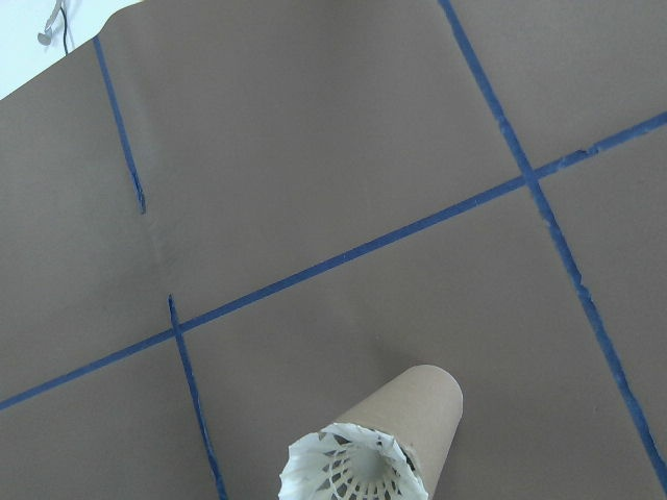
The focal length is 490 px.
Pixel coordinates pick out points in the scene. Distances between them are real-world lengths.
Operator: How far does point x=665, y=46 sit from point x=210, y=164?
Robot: 44.4 cm.
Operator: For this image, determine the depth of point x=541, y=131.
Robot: 43.5 cm.
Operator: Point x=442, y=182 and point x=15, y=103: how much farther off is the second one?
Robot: 20.0 cm.
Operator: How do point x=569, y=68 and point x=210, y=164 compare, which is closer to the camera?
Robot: Point x=569, y=68.
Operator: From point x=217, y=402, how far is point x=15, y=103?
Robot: 49.5 cm.
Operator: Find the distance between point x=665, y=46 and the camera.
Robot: 40.7 cm.
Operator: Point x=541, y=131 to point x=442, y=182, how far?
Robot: 9.6 cm.
